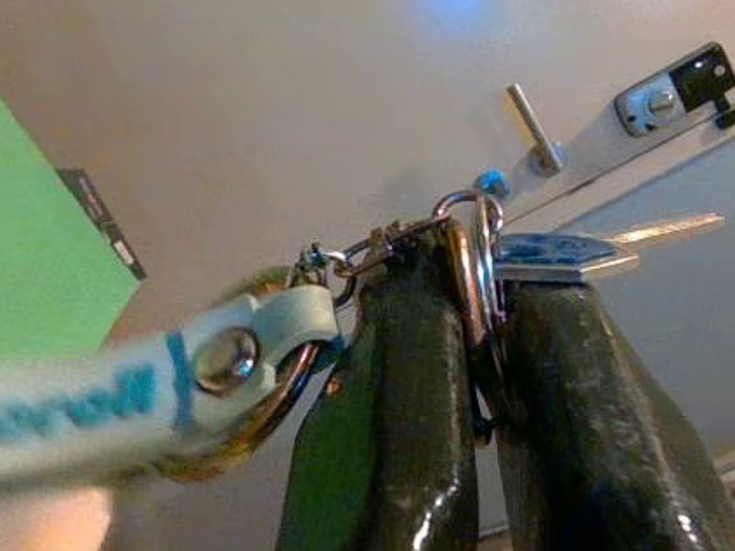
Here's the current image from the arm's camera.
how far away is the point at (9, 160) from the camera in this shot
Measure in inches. ~23.7 inches
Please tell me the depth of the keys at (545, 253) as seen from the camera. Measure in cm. ~8.7 centimetres
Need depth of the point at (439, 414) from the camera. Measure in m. ~0.065 metres
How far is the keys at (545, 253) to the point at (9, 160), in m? ~0.616 metres
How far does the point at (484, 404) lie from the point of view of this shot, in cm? ~8.1 centimetres
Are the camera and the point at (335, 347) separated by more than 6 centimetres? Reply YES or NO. YES
